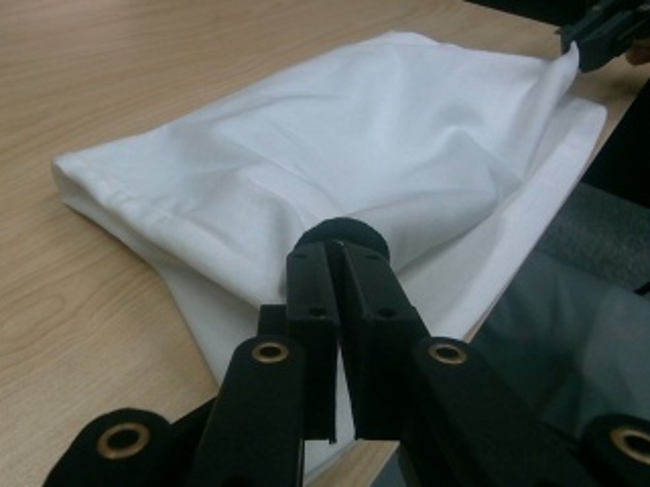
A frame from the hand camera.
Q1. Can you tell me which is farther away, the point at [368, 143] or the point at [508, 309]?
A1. the point at [508, 309]

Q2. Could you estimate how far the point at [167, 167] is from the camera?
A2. 20.5 centimetres

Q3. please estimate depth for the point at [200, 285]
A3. 16.8 centimetres

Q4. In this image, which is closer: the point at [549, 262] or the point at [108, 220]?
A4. the point at [108, 220]

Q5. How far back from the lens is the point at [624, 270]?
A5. 138.9 centimetres

